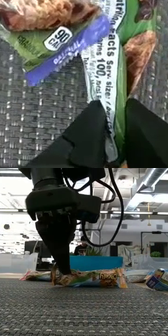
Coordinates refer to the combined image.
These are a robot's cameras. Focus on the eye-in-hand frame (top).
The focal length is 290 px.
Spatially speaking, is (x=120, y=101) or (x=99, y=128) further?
(x=120, y=101)

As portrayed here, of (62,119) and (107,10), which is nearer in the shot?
(107,10)

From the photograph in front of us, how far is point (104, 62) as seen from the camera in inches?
4.13

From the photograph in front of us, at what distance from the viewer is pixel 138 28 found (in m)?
0.104

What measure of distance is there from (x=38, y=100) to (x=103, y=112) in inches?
1.85

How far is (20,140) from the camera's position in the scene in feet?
0.445

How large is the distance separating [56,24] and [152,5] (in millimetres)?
36

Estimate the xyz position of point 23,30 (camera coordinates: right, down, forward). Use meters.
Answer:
(-0.023, -0.020, 0.107)

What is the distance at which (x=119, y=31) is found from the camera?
4.12 inches

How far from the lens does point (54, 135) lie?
0.136m

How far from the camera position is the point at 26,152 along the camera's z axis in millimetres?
137

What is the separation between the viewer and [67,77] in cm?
13.1

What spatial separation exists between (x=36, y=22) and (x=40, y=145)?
0.061 meters

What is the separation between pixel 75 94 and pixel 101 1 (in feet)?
0.154

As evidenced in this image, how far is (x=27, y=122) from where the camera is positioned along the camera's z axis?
0.134 metres

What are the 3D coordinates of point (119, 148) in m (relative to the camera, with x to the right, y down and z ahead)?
(0.012, 0.021, 0.097)

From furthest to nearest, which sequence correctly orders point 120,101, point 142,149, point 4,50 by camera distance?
point 4,50, point 120,101, point 142,149
